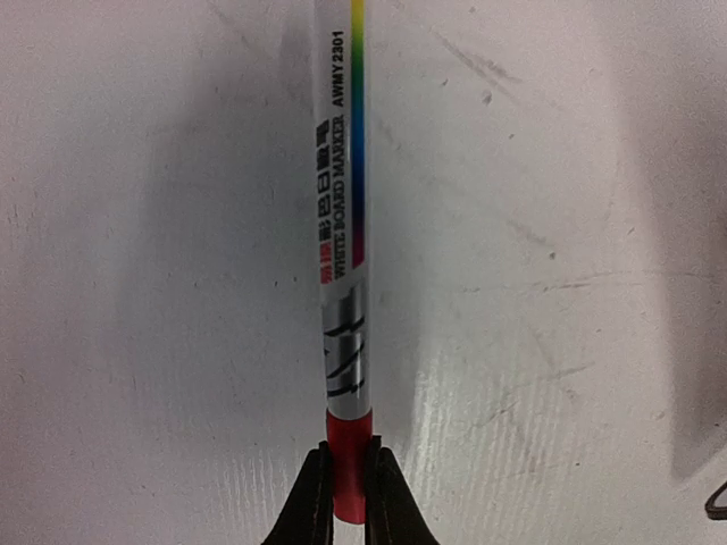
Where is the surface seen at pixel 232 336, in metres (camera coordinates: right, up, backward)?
(-0.041, -0.024, -0.125)

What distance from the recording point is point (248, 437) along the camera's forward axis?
12.5 cm

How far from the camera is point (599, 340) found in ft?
0.43

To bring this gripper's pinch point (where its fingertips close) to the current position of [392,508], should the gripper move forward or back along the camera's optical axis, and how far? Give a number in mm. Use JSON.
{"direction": "back", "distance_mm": 29}

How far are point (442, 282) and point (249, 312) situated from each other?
0.07 metres

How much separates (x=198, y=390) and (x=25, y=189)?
0.377 feet

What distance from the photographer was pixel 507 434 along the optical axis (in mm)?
130

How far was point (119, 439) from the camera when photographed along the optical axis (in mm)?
122

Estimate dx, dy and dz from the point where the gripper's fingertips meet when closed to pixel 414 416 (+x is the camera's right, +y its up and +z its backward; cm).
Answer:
(2.1, -0.1, -3.4)

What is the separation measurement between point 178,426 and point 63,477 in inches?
2.92

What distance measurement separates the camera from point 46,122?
12.3 centimetres

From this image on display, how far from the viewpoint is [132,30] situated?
125 mm

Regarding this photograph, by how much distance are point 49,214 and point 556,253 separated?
19.9 cm

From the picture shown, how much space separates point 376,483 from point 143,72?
16.1 cm

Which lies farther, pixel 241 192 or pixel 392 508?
pixel 241 192

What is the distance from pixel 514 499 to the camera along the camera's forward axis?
0.426ft

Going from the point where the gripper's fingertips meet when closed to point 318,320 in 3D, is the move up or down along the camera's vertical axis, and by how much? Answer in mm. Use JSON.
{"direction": "up", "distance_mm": 34}

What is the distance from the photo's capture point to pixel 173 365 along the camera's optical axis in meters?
0.12

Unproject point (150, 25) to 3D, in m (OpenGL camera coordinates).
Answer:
(-0.086, 0.101, -0.126)

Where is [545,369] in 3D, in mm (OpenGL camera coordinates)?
(72, -39, -131)

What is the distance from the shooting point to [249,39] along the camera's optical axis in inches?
5.04

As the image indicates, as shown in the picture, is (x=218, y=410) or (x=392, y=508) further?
(x=218, y=410)

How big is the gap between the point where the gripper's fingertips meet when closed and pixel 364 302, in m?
0.05

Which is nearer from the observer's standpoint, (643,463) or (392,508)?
(392,508)

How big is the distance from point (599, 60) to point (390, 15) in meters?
0.10
